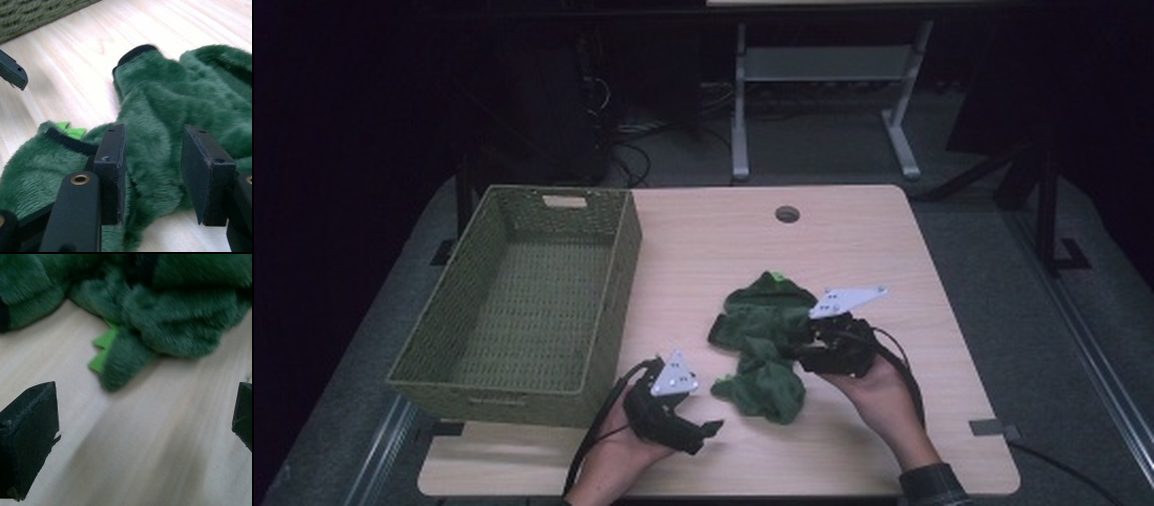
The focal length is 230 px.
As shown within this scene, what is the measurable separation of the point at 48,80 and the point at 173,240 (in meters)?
0.192

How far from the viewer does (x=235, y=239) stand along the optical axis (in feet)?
0.216

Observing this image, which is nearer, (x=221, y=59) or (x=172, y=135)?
(x=172, y=135)

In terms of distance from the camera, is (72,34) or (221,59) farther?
(72,34)

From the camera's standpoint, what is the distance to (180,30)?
0.860 ft

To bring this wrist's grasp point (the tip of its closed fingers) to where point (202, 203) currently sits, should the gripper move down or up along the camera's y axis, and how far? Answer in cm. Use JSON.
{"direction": "down", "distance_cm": 1.9}

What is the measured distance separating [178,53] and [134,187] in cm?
16.4

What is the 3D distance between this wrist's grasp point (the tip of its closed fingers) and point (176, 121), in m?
0.045

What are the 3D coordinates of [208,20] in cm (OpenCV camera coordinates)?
(9.8, -12.5, 26.7)

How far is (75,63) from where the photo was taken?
251 millimetres

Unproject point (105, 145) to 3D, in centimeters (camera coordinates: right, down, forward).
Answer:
(-0.7, 0.7, 8.2)

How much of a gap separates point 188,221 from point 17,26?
0.281m

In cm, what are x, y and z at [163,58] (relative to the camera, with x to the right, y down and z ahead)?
(3.1, -5.6, 18.8)

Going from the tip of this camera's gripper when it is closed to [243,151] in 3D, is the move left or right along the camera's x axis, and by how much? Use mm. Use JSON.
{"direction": "right", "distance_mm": 54}

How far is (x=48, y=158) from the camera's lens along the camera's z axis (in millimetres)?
129

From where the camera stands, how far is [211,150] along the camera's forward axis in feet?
0.251

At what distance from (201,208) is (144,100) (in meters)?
0.098

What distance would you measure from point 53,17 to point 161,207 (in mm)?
268

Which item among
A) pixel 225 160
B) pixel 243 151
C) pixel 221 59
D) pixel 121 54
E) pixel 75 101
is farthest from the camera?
pixel 121 54

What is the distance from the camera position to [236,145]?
128 mm

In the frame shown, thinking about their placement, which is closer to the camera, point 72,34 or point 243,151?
point 243,151

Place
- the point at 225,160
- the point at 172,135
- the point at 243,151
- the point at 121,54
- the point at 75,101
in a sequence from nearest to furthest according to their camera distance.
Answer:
1. the point at 225,160
2. the point at 243,151
3. the point at 172,135
4. the point at 75,101
5. the point at 121,54

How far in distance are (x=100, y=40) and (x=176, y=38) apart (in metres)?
0.088

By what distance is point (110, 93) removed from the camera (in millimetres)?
222

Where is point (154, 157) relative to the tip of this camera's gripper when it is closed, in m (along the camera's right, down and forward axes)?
(0.006, 0.013, 0.029)

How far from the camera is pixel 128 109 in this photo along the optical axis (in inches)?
6.28

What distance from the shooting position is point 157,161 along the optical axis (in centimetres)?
14.1
